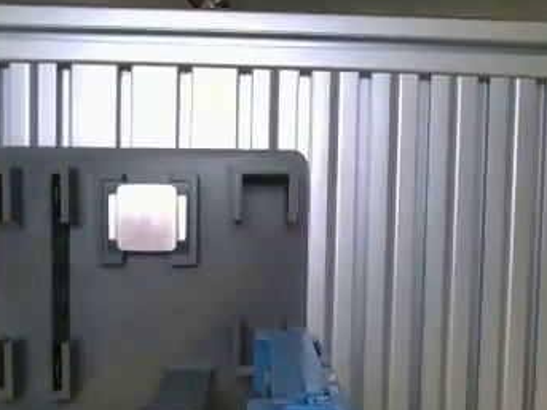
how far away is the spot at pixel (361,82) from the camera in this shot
0.428 m.
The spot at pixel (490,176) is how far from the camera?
0.425 m.
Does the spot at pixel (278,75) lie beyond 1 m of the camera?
Nope.
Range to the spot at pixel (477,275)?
0.425 m.
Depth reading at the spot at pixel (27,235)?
0.399 m.
